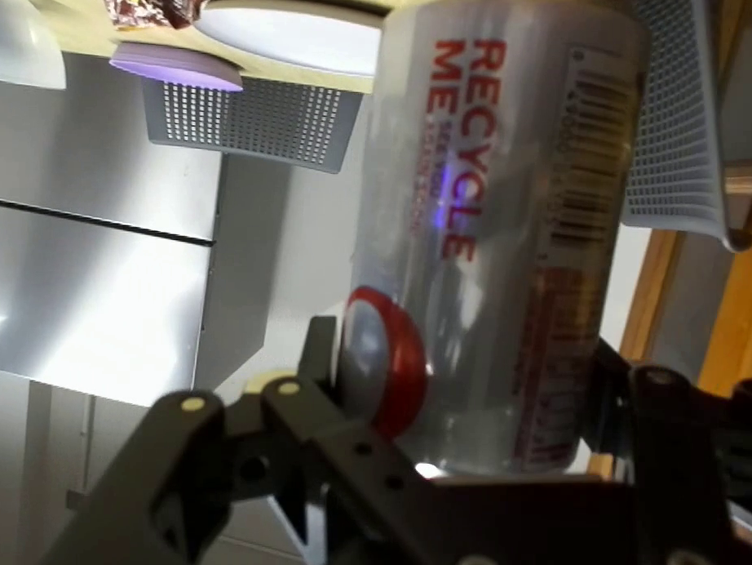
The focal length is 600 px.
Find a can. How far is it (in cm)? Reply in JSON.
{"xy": [508, 82], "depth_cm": 10.9}
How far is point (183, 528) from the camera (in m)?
0.098
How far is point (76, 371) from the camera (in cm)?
202.1
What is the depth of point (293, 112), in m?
1.254
